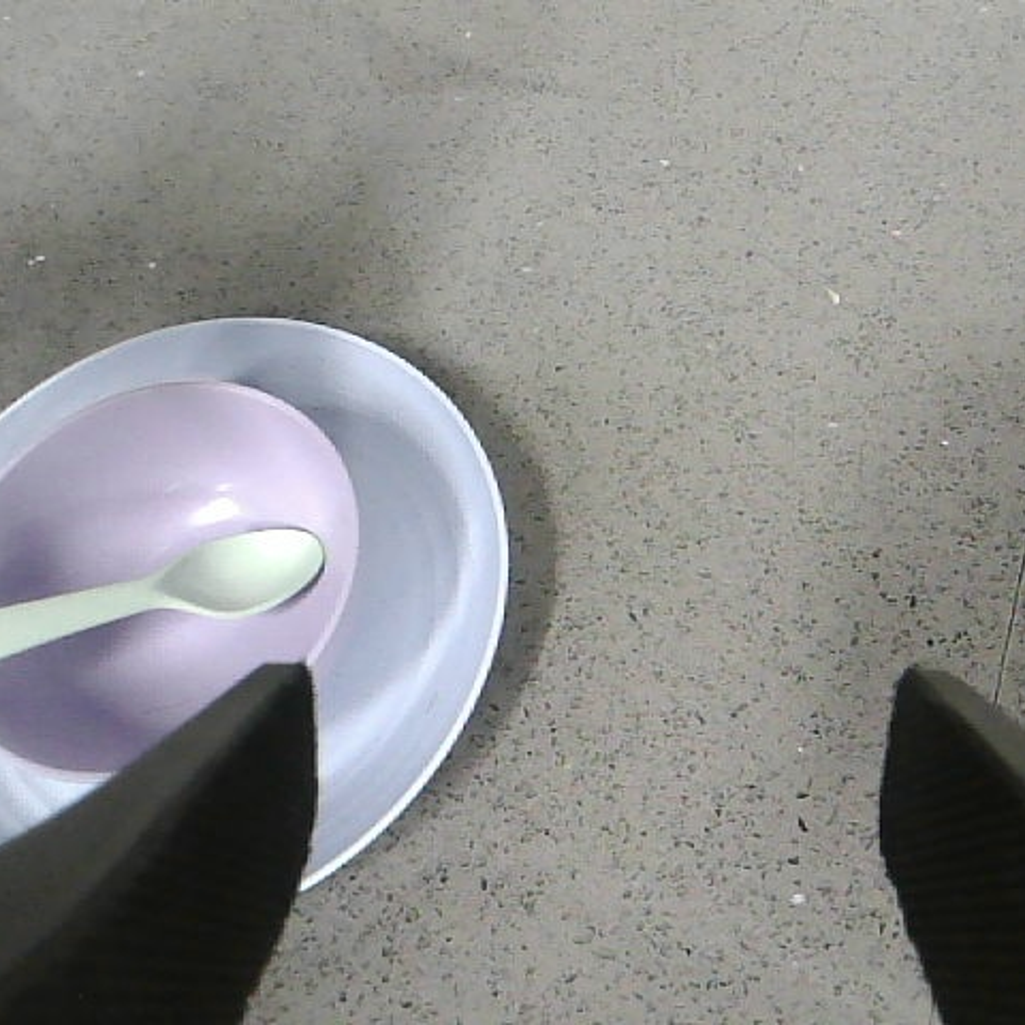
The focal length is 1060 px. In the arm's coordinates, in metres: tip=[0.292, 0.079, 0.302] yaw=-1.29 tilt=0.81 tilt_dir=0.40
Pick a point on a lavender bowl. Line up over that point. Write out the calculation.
Lavender bowl: at (165, 468)
Going straight down, the gripper lands at: (680, 890)
Offset right in the image ~ -0.185 m
Offset up in the image ~ 0.143 m
Image right, in the arm's axes = (cos(yaw), sin(yaw)) = (cos(-1.29), sin(-1.29)) = (0.277, -0.961)
Image up, in the arm's axes = (-sin(yaw), cos(yaw)) = (0.961, 0.277)
Move = offset right * image right + offset up * image up = -0.185 * (0.277, -0.961) + 0.143 * (0.961, 0.277) = (0.086, 0.217) m
Goal = tip + move = (0.292, 0.079) + (0.086, 0.217) = (0.378, 0.296) m
Length of the move = sqrt(0.086**2 + 0.217**2) = 0.233 m
Lined up already (within 0.02 m)? 0.233 >= 0.02, so no
